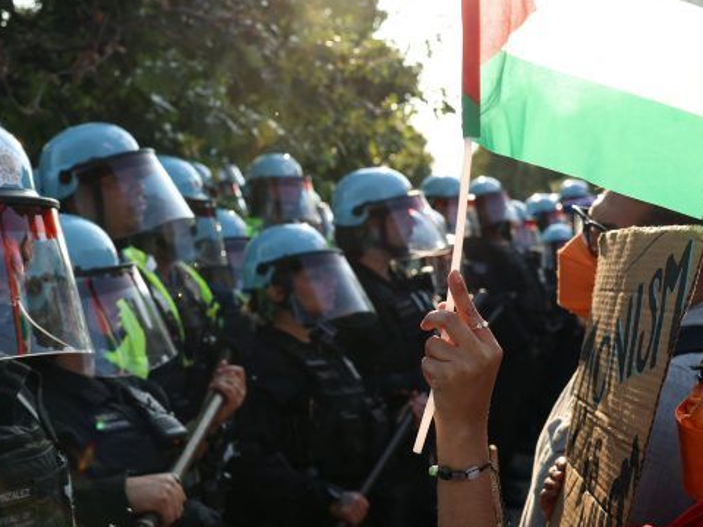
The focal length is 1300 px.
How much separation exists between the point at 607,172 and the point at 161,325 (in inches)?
92.0

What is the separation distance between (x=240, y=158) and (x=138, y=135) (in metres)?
3.50

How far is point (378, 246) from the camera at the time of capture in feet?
25.0

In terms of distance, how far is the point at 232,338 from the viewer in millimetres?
5373

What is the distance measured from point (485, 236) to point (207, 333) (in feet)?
17.5

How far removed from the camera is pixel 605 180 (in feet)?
7.54

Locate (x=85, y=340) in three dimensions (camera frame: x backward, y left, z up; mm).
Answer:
(-3100, 644, -187)

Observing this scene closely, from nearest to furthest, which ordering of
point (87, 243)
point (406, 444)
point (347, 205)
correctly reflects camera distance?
point (87, 243)
point (406, 444)
point (347, 205)

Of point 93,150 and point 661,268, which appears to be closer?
point 661,268

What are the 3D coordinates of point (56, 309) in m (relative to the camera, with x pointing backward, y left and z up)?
(-2.97, 0.69, -0.11)

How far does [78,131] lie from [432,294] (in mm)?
2971

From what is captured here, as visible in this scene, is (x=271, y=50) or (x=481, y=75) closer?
(x=481, y=75)

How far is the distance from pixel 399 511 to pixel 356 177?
2908mm

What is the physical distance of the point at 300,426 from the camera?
5.22 metres

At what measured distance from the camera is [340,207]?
8037 mm

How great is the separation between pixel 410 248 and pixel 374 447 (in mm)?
2297

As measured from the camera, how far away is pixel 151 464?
4.02 metres

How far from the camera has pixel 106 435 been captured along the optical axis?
388 cm

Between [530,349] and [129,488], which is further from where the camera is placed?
[530,349]

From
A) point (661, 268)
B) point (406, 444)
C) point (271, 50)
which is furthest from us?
point (271, 50)

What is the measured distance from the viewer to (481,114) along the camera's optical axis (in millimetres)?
2302

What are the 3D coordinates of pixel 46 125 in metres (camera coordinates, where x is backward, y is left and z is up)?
(-8.54, 2.05, 0.93)

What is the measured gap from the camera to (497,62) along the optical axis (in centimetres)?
234
